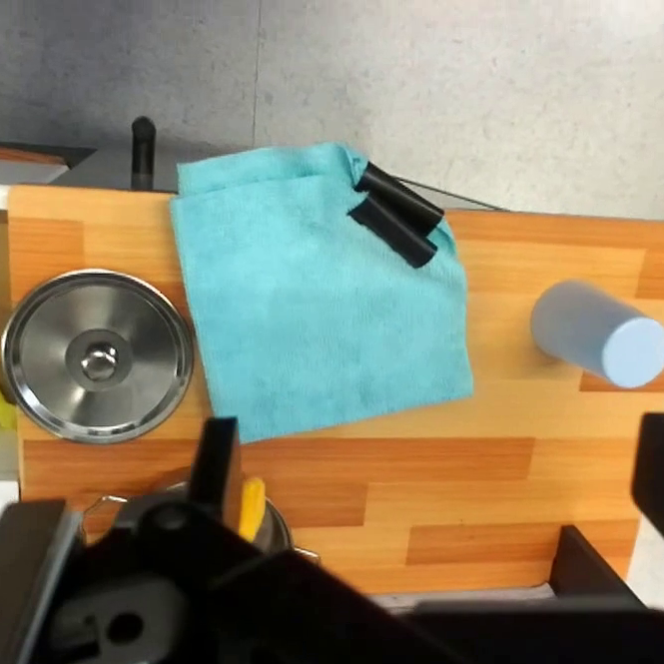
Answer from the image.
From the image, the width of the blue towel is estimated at 16 cm.
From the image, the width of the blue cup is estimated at 4 cm.
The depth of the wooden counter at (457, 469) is 48 cm.
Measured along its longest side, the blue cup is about 8 cm.
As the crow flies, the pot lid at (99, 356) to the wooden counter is 24 cm.
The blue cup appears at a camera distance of 40 cm.
